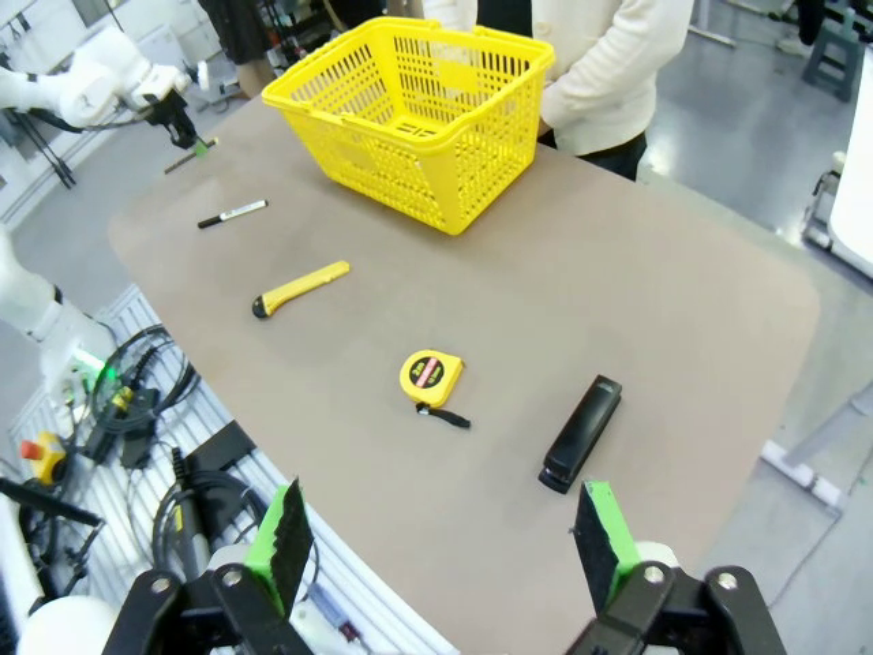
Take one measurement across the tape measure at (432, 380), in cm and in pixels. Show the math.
Real span ≈ 7.5 cm
Endpoints: (429, 349), (436, 417)
Apparent span = √((436 - 429)² + (417 - 349)²) = 68 px
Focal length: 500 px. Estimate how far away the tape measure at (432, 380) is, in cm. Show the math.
Depth = focal length × real span / apparent span = 500 × 7.5 / 68 = 55.1 cm
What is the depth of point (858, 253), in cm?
52.0
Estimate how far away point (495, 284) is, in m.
0.598
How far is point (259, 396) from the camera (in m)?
0.584
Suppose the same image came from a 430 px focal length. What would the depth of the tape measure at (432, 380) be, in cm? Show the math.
Depth = focal length × real span / apparent span = 430 × 7.5 / 68 = 47.4 cm
